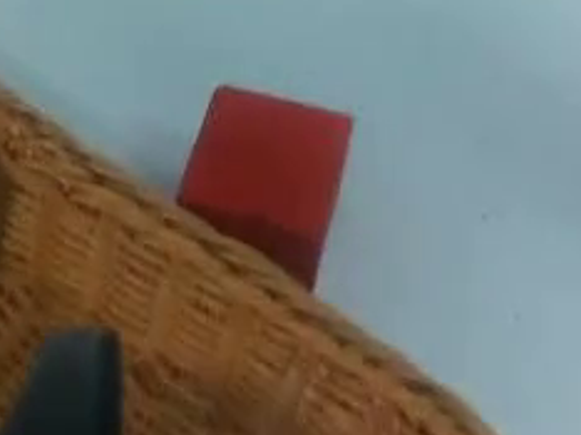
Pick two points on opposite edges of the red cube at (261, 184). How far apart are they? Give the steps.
True span ≈ 4.9 cm
Edge pixels: (187, 165), (336, 204)
Span in pixels = sqrt((336 - 187)^2 + (204 - 165)^2) = 154 px
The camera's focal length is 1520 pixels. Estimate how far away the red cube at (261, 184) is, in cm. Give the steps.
Distance from the camera = focal length * true span / span in pixels = 1520 * 4.9 / 154 = 48.4 cm
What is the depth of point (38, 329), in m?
0.504
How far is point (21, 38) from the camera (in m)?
0.598
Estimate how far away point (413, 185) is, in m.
0.549
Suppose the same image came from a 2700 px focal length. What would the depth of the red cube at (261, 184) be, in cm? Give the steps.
Distance from the camera = focal length * true span / span in pixels = 2700 * 4.9 / 154 = 85.9 cm
